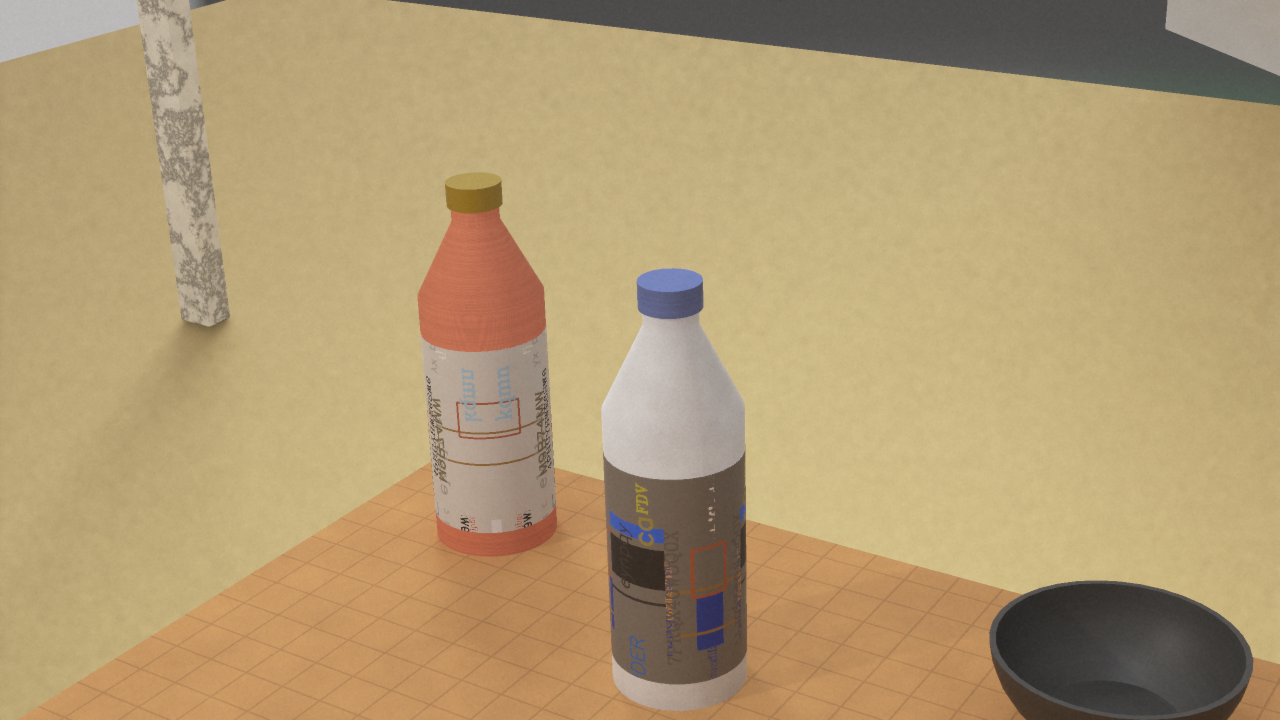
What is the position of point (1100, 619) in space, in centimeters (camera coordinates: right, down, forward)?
(22.4, 12.6, 88.2)

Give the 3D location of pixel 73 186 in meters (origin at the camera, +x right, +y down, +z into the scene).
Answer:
(-1.436, -0.440, 4.588)

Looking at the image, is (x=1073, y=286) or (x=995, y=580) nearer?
(x=995, y=580)

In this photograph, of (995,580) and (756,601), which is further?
(995,580)

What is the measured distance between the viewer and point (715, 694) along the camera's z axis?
870mm

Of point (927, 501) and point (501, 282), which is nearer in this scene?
point (501, 282)

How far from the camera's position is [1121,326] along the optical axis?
3540mm

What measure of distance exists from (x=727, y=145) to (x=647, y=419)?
156.58 inches

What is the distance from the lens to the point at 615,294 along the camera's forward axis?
3.78m

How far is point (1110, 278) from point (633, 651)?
121.69 inches

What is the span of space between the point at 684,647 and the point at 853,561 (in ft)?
0.56

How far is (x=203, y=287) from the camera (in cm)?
364.5

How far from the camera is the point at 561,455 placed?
309.5 centimetres

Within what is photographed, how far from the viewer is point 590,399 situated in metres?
3.30

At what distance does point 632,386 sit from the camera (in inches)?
32.27

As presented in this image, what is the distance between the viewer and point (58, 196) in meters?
4.51

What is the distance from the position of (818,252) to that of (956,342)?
1.865 feet
